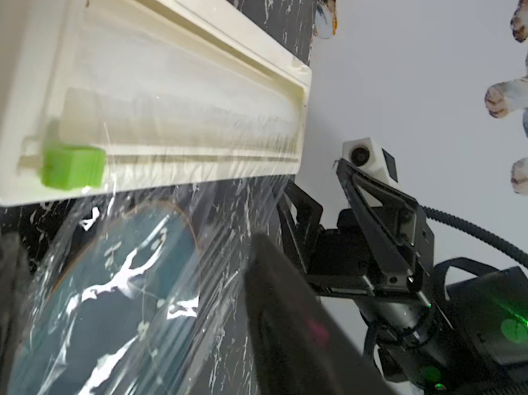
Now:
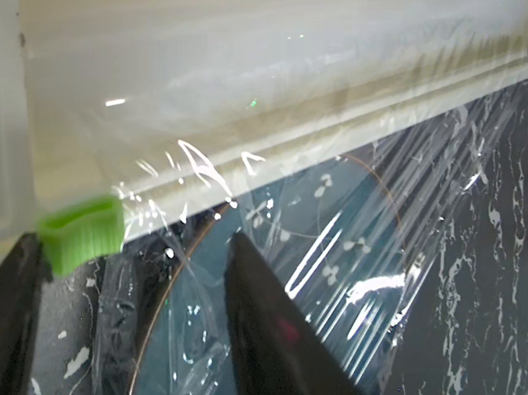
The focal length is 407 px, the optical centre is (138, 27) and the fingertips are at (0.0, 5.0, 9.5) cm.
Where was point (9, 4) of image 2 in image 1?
out of view
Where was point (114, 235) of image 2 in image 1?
[93, 177]
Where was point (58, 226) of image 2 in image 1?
[68, 150]
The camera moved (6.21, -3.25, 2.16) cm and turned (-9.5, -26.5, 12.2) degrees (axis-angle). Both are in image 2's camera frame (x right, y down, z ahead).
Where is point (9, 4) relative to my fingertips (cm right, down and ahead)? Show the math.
Same point in image 1: out of view, so can't triangulate
Depth ≈ 9.3 cm
Right of the camera = (x - centre x) * depth / focal length = (9 - 138) * 9.3 / 407 = -2.9 cm
Down from the camera = (y - centre y) * depth / focal length = (4 - 27) * 9.3 / 407 = -0.5 cm
From the fingertips = (right, down, depth) - fingertips = (-2.9, -0.5, 9.3) - (0.0, 5.0, 9.5) = (-2.9, -5.5, -0.2) cm
Would the fingertips close on that exact spot? no
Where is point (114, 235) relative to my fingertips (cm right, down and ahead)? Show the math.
Same point in image 1: (93, 177)
Lens distortion: small
Without the rotation = (93, 177) rotated by (9.5, 26.5, -12.2) degrees = (312, 97)
Shift in x = 312 - 114 = 198 px
Pixels from centre = 312 - 138 = 174 px
Depth = (focal length * move right - pixels from centre * move ahead) / shift = (407 * 6.21 - 174 * 2.16) / 198 = (2527.47 - 375.84) / 198 = 2151.63 / 198 = 10.9 cm
Right of the camera ≈ -0.6 cm
Down from the camera ≈ 5.2 cm
From the fingertips = (right, down, depth) - fingertips = (-0.6, 5.2, 10.9) - (0.0, 5.0, 9.5) = (-0.6, 0.2, 1.4) cm
Would the fingertips close on that exact spot? maybe
